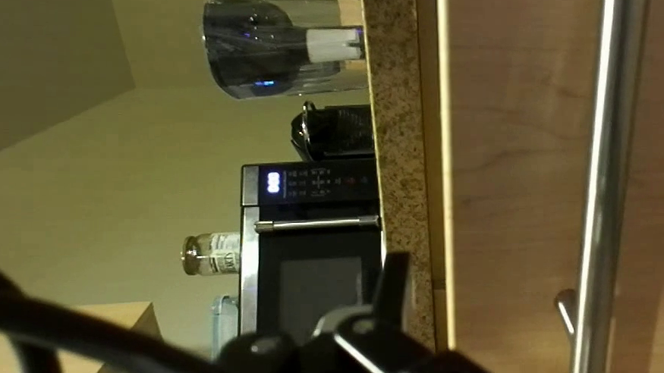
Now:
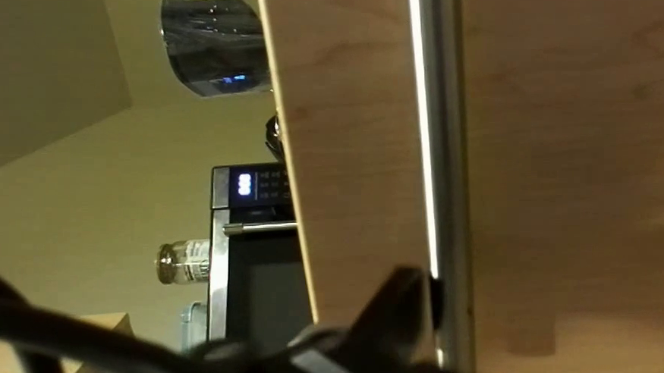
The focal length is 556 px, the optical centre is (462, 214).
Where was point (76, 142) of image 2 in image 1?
[80, 124]
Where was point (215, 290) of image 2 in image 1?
[246, 285]
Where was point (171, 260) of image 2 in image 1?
[197, 252]
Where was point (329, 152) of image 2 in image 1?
[479, 230]
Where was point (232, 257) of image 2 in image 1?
[262, 253]
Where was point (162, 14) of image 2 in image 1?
[206, 21]
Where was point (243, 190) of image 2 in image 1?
[272, 188]
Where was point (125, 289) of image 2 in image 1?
[136, 274]
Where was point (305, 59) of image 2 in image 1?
[470, 161]
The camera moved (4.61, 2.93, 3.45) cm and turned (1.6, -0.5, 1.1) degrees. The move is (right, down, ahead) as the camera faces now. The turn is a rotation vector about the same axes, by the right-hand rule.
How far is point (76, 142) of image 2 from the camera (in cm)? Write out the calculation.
Same point in image 1: (80, 124)
Lens distortion: small
With the camera's turn undone = (80, 124) rotated by (-1.6, 0.5, -1.1) degrees = (87, 148)
Shift in x = 87 - 76 = 11 px
Pixels from centre = 87 - 462 = -375 px
Depth = (focal length * move right - pixels from centre * move ahead) / shift = (556 * 4.61 - (-375) * 3.45) / 11 = (2563.16 - (-1293.75)) / 11 = 3856.91 / 11 = 350.6 cm
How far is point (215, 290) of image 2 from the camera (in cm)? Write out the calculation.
Same point in image 1: (246, 285)
Lens distortion: small
With the camera's turn undone = (246, 285) rotated by (-1.6, 0.5, -1.1) degrees = (252, 305)
Shift in x = 252 - 215 = 37 px
Pixels from centre = 252 - 462 = -210 px
Depth = (focal length * move right - pixels from centre * move ahead) / shift = (556 * 4.61 - (-210) * 3.45) / 37 = (2563.16 - (-724.5)) / 37 = 3287.66 / 37 = 88.9 cm
